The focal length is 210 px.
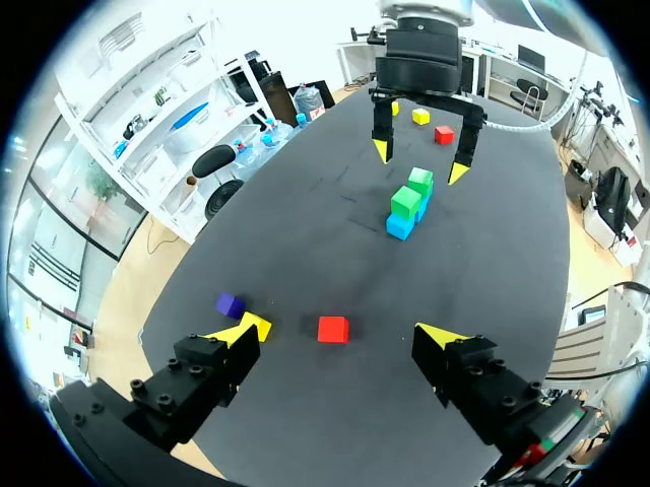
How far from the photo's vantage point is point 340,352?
0.798ft

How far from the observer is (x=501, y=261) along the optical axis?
0.792ft

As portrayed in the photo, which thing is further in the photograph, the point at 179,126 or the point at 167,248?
the point at 167,248

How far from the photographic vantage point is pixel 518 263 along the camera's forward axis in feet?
0.76

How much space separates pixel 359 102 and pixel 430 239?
50.9cm

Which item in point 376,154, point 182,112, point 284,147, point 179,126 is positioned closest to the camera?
point 376,154

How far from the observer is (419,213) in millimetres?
290

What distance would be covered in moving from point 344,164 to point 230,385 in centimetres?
40.8

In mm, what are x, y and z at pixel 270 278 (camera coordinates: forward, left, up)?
(318, 100, -47)

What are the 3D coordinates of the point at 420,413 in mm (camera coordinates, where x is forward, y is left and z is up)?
(181, -101, -196)

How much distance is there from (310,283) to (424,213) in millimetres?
200

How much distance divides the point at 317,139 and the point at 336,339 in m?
0.45

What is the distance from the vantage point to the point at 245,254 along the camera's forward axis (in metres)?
0.35

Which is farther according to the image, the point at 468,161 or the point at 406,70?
the point at 468,161

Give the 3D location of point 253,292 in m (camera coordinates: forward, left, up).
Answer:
(0.313, 0.128, -0.070)

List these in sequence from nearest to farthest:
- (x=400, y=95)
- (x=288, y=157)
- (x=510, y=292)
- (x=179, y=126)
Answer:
(x=400, y=95) < (x=510, y=292) < (x=288, y=157) < (x=179, y=126)

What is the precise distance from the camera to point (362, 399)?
208mm

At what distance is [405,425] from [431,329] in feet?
0.62

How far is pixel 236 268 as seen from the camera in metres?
0.34

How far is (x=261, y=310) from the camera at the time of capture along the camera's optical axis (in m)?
0.29

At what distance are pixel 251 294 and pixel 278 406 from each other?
0.17 meters

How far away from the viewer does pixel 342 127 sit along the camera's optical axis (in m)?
0.48

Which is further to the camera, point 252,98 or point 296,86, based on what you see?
point 296,86
